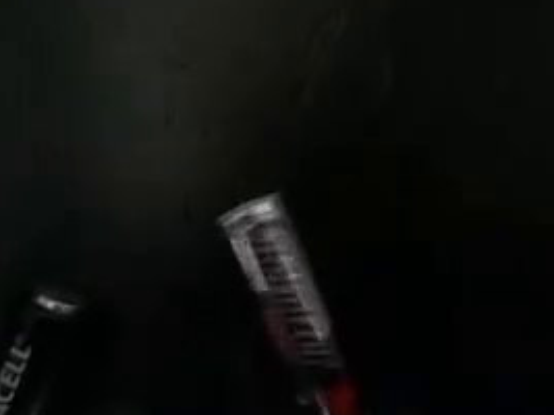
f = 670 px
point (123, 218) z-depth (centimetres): 9.7
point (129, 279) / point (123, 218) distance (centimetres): 0.9
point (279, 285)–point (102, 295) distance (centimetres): 2.6
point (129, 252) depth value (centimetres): 9.8
